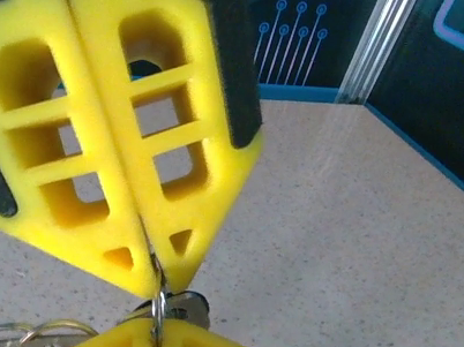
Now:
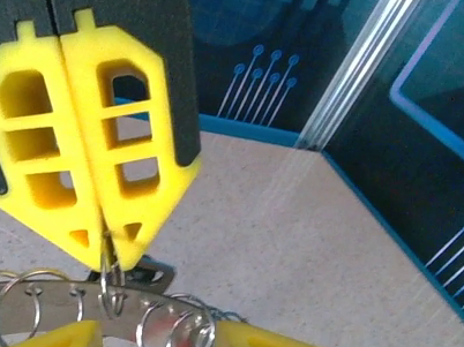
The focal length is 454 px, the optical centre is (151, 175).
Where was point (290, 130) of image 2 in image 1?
[328, 86]
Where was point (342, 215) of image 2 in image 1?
[394, 164]
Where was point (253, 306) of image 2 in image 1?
[305, 266]
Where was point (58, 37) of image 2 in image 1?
moved
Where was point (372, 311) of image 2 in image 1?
[440, 261]
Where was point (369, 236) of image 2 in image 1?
[428, 183]
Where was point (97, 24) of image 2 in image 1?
moved
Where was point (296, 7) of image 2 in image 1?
out of view
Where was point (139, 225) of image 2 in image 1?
moved
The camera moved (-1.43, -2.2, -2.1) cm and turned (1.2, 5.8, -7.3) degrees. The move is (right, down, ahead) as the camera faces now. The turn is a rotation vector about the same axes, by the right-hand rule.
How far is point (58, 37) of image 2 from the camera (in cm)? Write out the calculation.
Match in image 1: it moved, so can't triangulate
Depth by eye: about 9.1 cm
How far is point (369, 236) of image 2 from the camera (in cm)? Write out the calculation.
Match in image 1: (428, 183)
Lens distortion: small
Corrected for the turn = (428, 183) rotated by (-1.2, -5.8, 7.3) degrees = (365, 222)
Parallax in y = 222 - 236 = -14 px
Pixels from centre = 222 - 175 = 47 px
Depth = (focal length * move down - pixels from centre * move ahead) / parallax = (454 * (-2.2) - 47 * (-2.1)) / (-14) = (-998.8 - (-98.7)) / (-14) = -900.1 / (-14) = 64.3 cm
